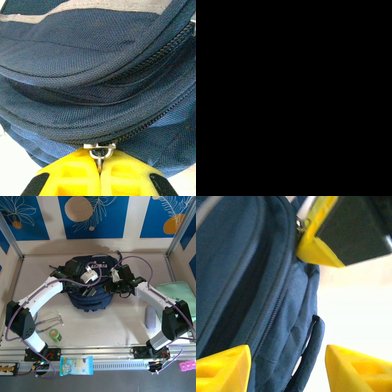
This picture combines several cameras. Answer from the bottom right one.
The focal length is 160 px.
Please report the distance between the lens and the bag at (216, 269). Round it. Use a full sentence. The distance between the camera and the bag at (216, 269) comes out to 10 centimeters.
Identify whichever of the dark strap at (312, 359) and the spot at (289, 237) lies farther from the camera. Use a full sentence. Depth comparison of the dark strap at (312, 359) and the spot at (289, 237): the farther is the dark strap at (312, 359).
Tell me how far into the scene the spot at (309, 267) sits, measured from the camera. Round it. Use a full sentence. In this image, the depth of the spot at (309, 267) is roughly 16 centimeters.
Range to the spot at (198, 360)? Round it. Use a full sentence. Along the camera's viewing axis, the spot at (198, 360) is 7 centimeters out.
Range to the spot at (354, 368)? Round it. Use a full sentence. The spot at (354, 368) is at a depth of 7 centimeters.
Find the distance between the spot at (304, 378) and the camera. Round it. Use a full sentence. The spot at (304, 378) has a depth from the camera of 19 centimeters.
